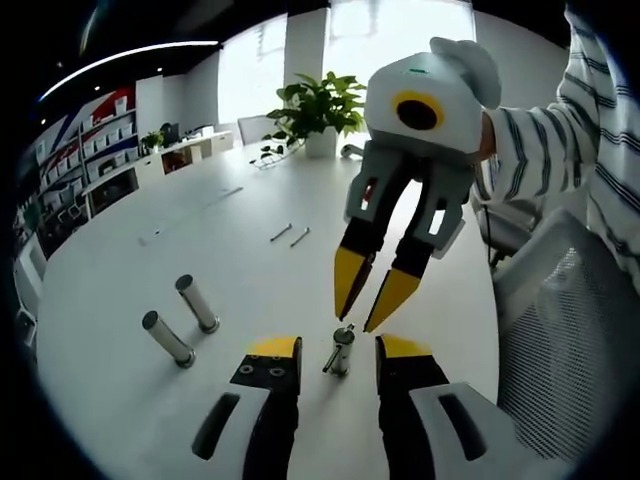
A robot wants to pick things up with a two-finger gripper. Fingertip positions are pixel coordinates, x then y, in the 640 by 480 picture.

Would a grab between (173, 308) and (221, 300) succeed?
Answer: Yes

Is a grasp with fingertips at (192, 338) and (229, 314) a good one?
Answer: No

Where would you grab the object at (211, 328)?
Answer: [[180, 315], [213, 293]]

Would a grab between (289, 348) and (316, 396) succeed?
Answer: No

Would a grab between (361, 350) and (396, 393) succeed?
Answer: No

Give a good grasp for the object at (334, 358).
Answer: [[329, 337], [348, 375]]

